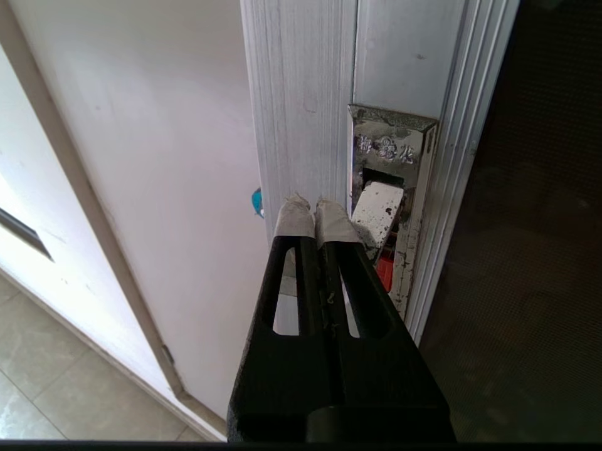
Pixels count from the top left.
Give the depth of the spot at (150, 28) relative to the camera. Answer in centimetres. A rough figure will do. 44 cm
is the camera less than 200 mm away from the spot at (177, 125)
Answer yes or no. no
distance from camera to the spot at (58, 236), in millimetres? 1048 mm
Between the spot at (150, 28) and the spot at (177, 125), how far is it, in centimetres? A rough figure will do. 12 cm
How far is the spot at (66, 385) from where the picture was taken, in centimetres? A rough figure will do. 162 cm
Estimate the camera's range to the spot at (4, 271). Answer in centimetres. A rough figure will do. 201 cm
